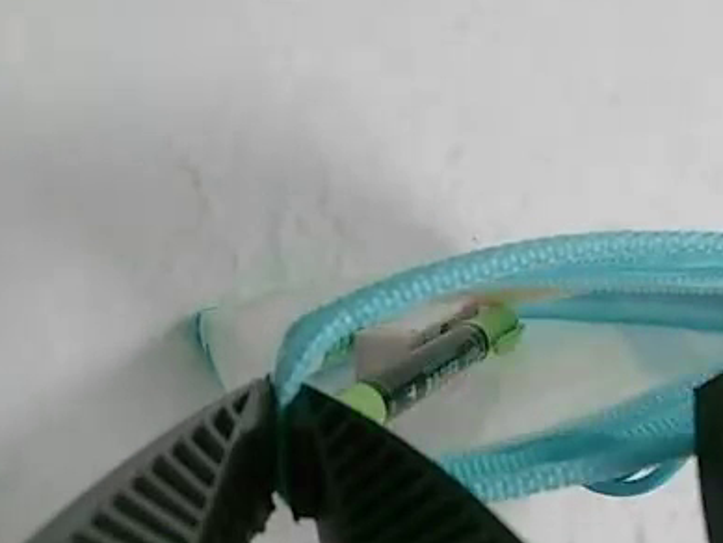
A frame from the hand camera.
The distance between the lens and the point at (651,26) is 41.6 cm.
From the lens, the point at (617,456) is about 16.4 cm away.
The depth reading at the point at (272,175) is 35.6 cm.
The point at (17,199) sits 33.4 cm from the camera.
